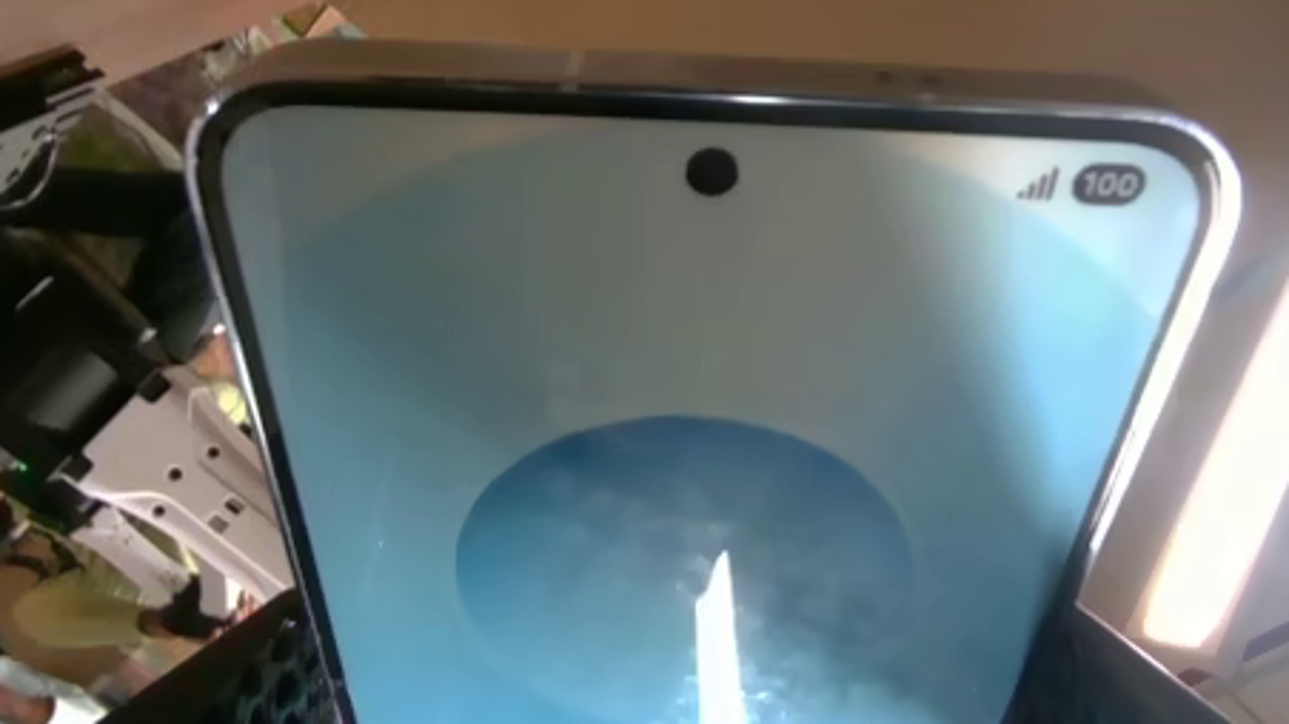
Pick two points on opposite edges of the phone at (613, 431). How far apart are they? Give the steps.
Actual span: about 7.1 cm
Opposite edges: (258, 431), (1144, 431)
Apparent span = 1144 - 258 = 886 px
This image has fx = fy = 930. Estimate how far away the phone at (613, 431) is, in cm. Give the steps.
Depth = focal length * actual span / apparent span = 930 * 7.1 / 886 = 7.5 cm
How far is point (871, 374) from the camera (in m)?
0.07
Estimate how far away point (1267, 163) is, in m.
0.84
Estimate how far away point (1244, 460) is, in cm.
217.7
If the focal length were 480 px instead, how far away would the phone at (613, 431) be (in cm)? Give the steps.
Depth = focal length * actual span / apparent span = 480 * 7.1 / 886 = 3.8 cm
